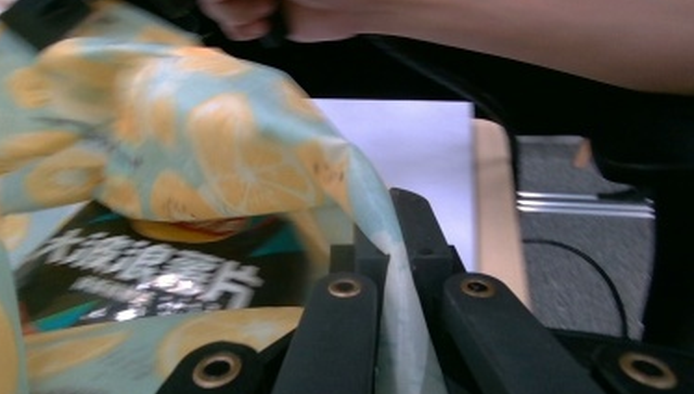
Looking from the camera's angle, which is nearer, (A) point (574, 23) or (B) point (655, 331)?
(A) point (574, 23)

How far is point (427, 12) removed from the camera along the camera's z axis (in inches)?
9.58

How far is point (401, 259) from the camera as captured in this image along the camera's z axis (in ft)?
0.28

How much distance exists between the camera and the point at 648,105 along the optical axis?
30.8 cm

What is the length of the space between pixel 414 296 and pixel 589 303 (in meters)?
1.03

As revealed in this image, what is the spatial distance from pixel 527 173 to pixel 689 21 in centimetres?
107.5

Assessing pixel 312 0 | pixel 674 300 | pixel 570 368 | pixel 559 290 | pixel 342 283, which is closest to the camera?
pixel 570 368

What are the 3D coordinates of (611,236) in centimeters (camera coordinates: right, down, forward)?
(69.7, 10.5, 105.0)

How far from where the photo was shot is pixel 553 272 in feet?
3.24

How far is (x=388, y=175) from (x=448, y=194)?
50 mm

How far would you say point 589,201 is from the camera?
1.14 metres

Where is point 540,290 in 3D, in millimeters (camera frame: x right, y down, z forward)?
(464, 224, 957)

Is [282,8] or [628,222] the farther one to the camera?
[628,222]

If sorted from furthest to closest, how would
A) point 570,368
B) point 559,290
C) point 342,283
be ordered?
point 559,290
point 342,283
point 570,368

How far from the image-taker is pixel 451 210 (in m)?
0.29

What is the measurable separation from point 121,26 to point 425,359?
233 mm

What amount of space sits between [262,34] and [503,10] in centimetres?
15.0

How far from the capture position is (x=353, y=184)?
101mm

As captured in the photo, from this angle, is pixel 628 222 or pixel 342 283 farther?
pixel 628 222

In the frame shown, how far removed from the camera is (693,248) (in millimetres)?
337

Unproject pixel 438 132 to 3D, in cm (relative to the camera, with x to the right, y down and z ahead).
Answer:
(8.2, -5.7, 36.1)

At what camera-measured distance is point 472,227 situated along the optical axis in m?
0.28

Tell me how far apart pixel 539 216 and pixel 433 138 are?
903 mm
